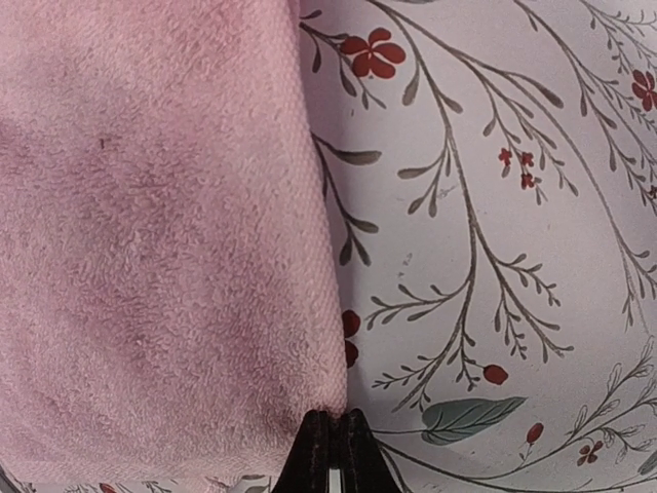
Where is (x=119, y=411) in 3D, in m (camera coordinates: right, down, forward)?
(-0.069, 0.055, 0.091)

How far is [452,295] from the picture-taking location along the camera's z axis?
87 millimetres

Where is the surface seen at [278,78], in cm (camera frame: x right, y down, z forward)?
(-1.3, -4.0, 7.8)

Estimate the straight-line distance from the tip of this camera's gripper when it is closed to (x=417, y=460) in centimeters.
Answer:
3.1

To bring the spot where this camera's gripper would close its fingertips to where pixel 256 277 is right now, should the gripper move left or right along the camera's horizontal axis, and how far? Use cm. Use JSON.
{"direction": "left", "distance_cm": 2.0}

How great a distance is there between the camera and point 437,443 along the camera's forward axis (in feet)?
0.303

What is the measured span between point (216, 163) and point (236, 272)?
2.8cm

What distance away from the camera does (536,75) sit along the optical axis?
3.02 inches

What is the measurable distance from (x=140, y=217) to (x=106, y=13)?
2.57 inches

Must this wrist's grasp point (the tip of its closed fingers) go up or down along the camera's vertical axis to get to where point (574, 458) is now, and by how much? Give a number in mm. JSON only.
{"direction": "down", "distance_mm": 26}

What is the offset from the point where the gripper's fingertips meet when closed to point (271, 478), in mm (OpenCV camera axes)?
(-21, 26, 5)

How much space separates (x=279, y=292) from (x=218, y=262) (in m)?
0.017

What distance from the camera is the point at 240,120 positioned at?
0.080 metres

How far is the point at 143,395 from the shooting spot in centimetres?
9.0

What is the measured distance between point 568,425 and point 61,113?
7.50 inches

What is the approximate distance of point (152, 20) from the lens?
7.5cm

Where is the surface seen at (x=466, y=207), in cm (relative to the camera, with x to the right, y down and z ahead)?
(3.4, -0.9, 8.4)

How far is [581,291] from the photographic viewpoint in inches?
3.25

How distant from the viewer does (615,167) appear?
77 mm

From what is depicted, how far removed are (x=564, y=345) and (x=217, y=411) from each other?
10.5 centimetres

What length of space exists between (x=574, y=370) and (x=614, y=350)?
0.65 inches

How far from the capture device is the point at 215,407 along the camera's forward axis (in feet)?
0.299
